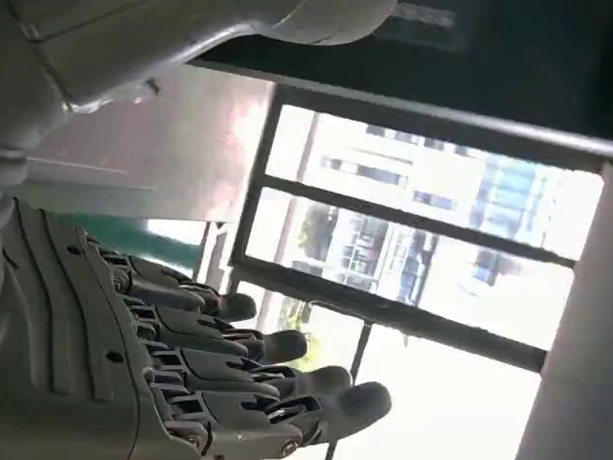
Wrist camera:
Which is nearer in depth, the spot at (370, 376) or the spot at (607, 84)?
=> the spot at (607, 84)
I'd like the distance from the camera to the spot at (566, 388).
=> 217.6cm
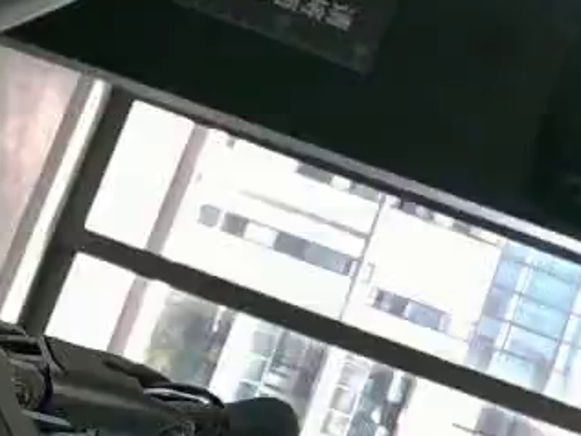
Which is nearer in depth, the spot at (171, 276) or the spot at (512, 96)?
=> the spot at (512, 96)
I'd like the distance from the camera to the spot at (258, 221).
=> 317.3cm
